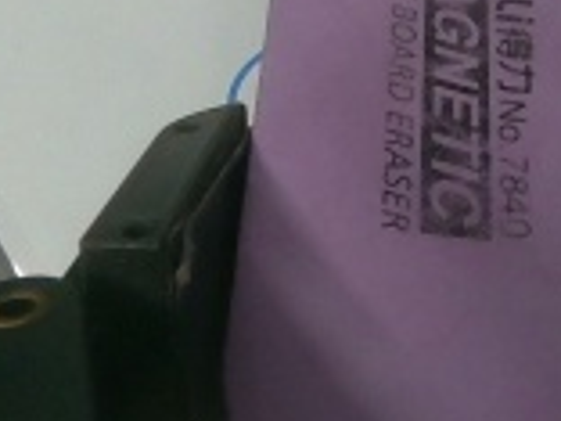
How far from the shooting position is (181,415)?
0.074m

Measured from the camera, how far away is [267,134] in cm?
8.6

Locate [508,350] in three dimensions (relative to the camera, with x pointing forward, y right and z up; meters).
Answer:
(0.077, 0.023, -0.014)

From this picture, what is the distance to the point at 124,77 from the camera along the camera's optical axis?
15.7 centimetres

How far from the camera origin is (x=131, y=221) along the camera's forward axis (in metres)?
0.072

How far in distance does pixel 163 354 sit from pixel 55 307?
0.010 metres

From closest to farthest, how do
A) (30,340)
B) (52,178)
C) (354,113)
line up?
(30,340)
(354,113)
(52,178)

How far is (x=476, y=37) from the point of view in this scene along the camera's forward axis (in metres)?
0.086

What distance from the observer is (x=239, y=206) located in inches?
3.33

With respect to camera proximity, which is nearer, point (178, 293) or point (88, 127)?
point (178, 293)

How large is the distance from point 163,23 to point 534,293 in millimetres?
106

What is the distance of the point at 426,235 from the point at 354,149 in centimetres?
1.2

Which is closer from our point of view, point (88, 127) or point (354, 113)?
point (354, 113)

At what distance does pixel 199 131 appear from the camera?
88 mm

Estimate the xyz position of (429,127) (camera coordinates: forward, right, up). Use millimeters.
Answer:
(84, 16, 9)

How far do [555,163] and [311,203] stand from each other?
0.087ft

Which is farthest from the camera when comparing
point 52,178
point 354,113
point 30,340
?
point 52,178

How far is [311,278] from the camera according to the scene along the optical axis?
81 mm

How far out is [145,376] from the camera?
0.073m

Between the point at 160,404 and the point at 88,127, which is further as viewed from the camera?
the point at 88,127

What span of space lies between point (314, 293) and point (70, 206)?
0.263 feet

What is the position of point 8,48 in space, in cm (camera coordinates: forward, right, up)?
(16.8, -5.6, 3.4)
